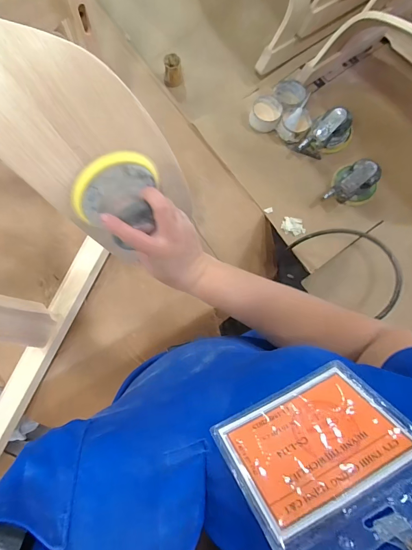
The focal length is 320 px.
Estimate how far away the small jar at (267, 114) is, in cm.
89.1
